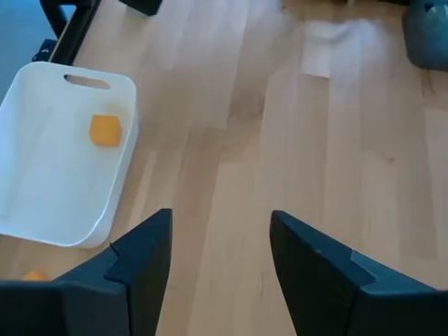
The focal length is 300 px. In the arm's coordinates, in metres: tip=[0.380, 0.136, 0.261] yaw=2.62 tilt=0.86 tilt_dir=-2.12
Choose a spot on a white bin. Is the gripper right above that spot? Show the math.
White bin: pixel (7, 200)
Where the gripper would land: (199, 302)
Error right in the picture ~ -0.234 m
Error up in the picture ~ 0.111 m
Picture right, in the arm's axes = (cos(yaw), sin(yaw)) = (cos(2.62), sin(2.62)) = (-0.867, 0.498)
Picture up, in the arm's axes = (-sin(yaw), cos(yaw)) = (-0.498, -0.867)
Move = error right * picture right + error up * picture up = -0.234 * (-0.867, 0.498) + 0.111 * (-0.498, -0.867) = (0.148, -0.213) m
Target = tip + move = (0.380, 0.136) + (0.148, -0.213) = (0.528, -0.077) m
Distance to move = sqrt(0.148**2 + (-0.213)**2) = 0.259 m
Lined up (within 0.02 m)? 0.259 >= 0.02, so no
